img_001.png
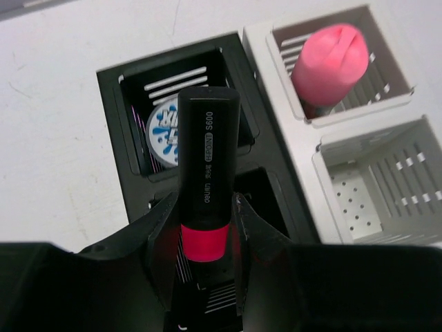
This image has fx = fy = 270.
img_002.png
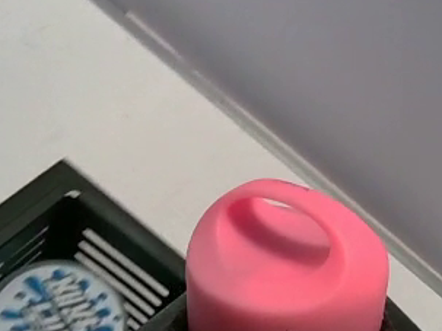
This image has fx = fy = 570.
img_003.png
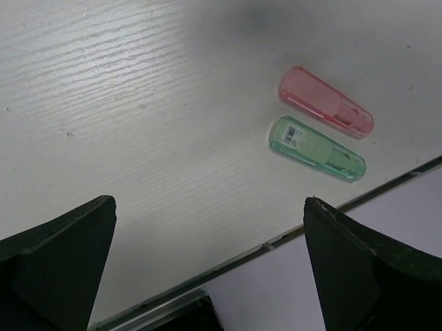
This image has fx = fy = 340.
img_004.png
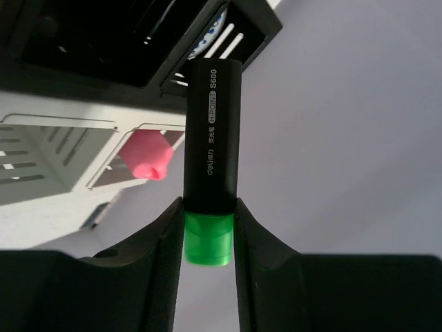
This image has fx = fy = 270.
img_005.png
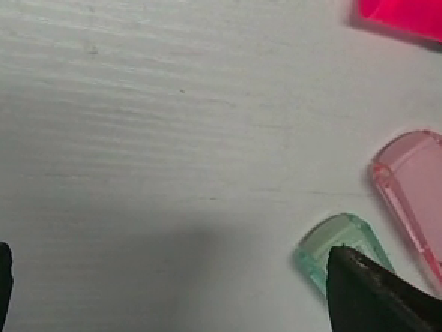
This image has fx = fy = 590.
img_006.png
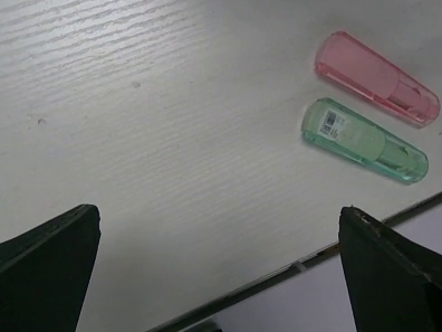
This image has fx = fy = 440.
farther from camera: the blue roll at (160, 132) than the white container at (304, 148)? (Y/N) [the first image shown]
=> Y
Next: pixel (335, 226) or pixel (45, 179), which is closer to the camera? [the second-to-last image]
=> pixel (45, 179)
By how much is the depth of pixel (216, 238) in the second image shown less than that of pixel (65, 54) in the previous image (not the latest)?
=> 5.5 cm
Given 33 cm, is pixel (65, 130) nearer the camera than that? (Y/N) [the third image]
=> Y
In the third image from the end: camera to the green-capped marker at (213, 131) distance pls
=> about 12.6 cm
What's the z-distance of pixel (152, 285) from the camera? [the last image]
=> about 25.5 cm
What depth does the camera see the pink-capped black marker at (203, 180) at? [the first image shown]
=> about 12.4 cm
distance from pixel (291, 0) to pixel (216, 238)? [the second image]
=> about 39.0 cm
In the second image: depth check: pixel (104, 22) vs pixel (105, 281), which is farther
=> pixel (104, 22)
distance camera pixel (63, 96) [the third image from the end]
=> about 13.8 cm
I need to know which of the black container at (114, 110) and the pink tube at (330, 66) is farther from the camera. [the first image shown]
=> the black container
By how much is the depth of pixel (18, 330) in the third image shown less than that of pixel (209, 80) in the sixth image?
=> 16.9 cm
